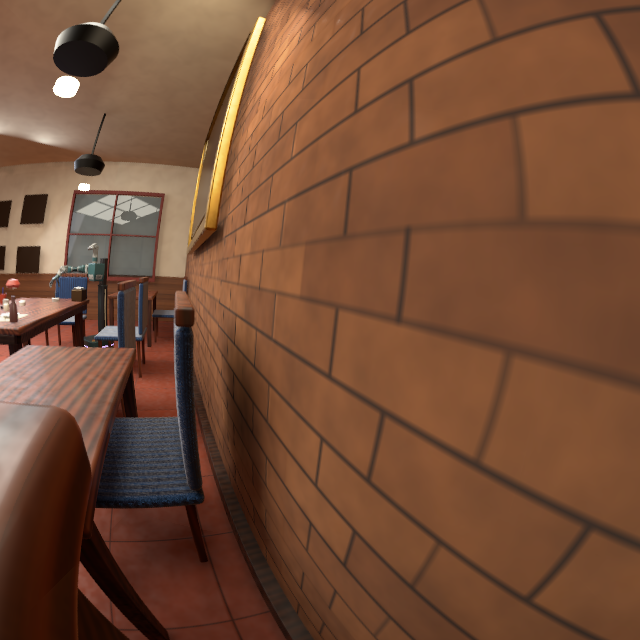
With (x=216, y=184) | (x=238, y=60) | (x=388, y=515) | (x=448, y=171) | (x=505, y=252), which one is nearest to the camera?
(x=505, y=252)

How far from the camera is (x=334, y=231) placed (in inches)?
16.82

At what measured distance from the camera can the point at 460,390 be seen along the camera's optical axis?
0.232m

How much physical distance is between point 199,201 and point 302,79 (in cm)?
226.8

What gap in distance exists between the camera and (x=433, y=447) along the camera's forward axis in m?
0.253

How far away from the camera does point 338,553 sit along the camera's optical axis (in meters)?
0.385

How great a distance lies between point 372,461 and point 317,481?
18.0cm

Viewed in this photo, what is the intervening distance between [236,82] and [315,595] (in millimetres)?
2260

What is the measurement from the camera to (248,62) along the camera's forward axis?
3.893ft

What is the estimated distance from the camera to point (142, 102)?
2540 millimetres

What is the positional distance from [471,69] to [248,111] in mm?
1378

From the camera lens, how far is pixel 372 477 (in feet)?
1.084

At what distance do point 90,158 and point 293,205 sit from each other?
13.600 ft

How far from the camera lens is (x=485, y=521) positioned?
183mm

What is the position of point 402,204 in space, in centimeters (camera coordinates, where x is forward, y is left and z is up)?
(30.0, -9.6, 13.5)

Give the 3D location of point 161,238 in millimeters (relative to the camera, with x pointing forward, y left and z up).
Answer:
(5310, 3467, 1783)

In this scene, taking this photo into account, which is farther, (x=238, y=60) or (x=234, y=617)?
(x=238, y=60)

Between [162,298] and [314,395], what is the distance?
242.76 inches

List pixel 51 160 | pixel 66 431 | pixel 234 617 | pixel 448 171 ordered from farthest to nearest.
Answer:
pixel 51 160 → pixel 234 617 → pixel 448 171 → pixel 66 431

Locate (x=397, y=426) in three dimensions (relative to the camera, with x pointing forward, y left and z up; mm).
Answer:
(300, -89, -123)

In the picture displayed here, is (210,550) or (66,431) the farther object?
(210,550)

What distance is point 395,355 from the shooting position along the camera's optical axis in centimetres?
31.0
